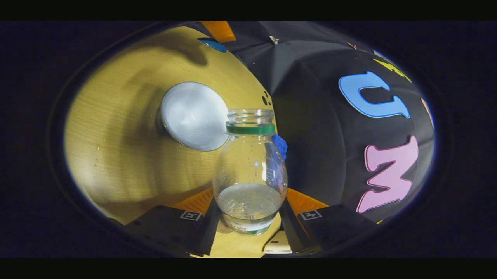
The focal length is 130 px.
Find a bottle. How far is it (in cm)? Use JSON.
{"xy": [249, 179], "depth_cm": 9.0}
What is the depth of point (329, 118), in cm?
39.0
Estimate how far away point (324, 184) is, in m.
0.37
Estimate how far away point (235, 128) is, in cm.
8.5
